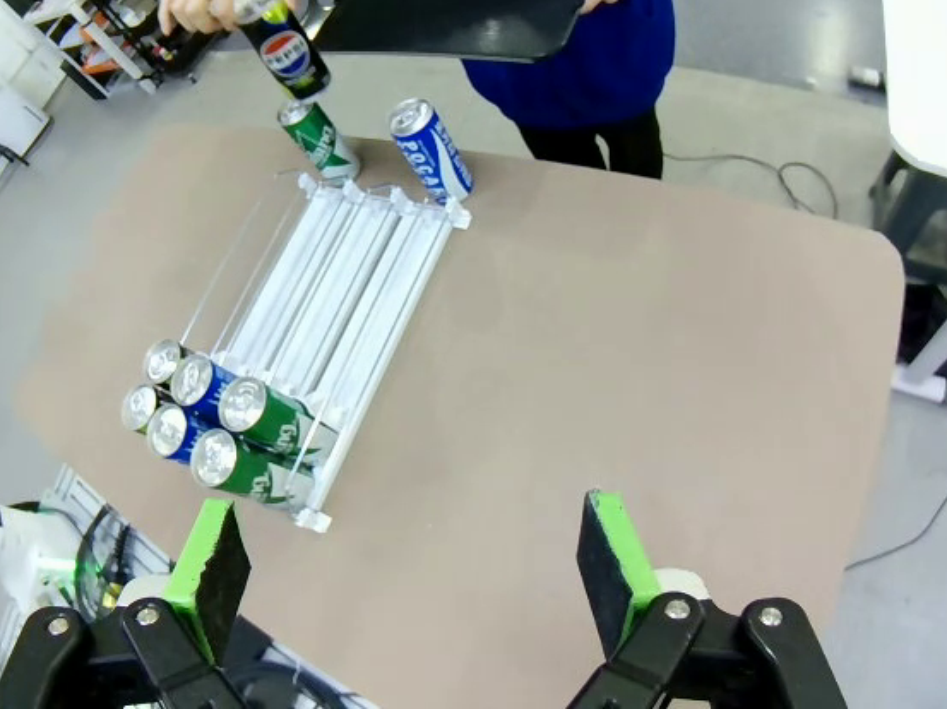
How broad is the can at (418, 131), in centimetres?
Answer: Close to 5.2 cm.
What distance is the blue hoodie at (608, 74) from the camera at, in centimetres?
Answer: The depth is 86.0 cm.
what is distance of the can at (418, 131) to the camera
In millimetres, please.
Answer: Maybe 615 mm.
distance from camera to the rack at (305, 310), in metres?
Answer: 0.725 m or so.
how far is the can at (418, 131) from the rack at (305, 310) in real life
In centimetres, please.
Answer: roughly 25.1 cm
